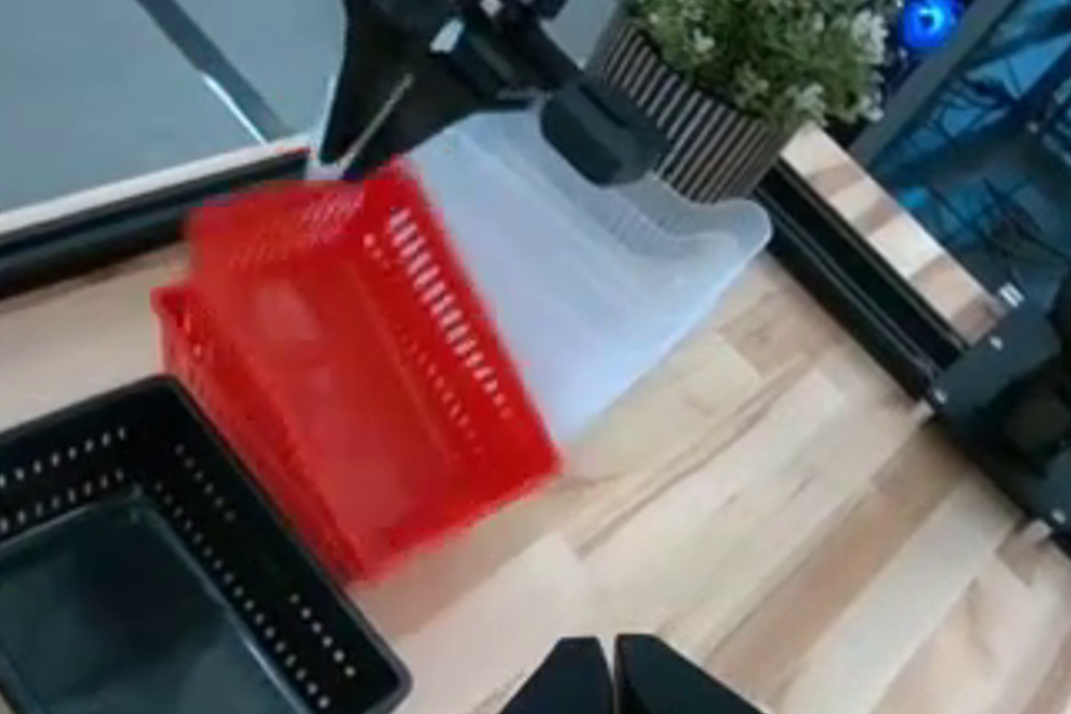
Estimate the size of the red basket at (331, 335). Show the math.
Physical size: about 17.9 cm
Opposite edges: (249, 193), (433, 538)
Apparent size = sqrt((433 - 249)^2 + (538 - 193)^2) = 391 px
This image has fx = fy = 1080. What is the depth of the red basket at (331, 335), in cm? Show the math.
Distance = focal length * physical size / apparent size = 1080 * 17.9 / 391 = 49.4 cm
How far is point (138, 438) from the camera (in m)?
0.43
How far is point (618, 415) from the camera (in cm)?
61.7
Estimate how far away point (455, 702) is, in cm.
47.1
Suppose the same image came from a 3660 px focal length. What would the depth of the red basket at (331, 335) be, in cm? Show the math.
Distance = focal length * physical size / apparent size = 3660 * 17.9 / 391 = 167.6 cm
